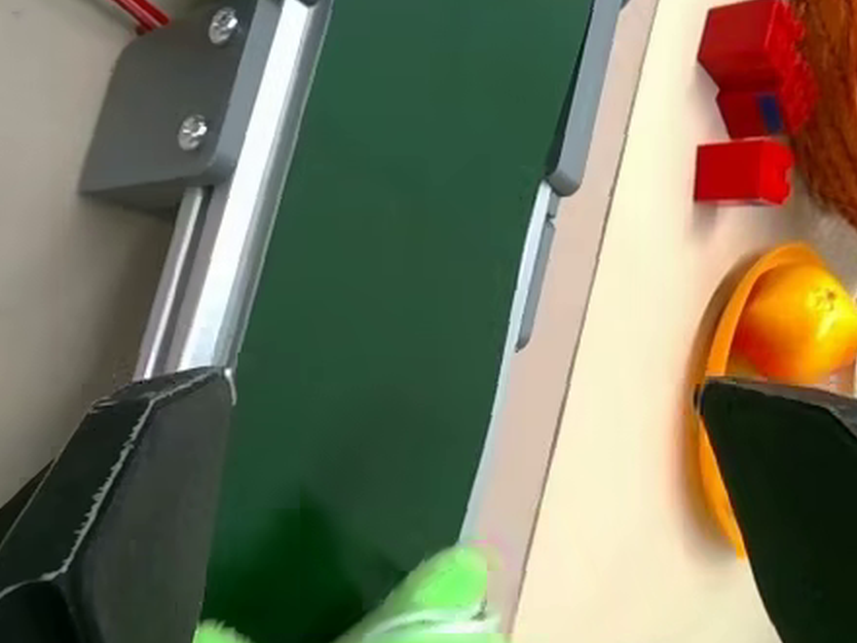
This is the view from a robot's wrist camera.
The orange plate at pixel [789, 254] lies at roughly 0.433 m from the camera.
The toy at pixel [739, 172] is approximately 0.029 m in width.
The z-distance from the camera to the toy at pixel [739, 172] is 0.375 m.
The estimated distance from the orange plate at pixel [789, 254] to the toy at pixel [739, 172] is 0.084 m.
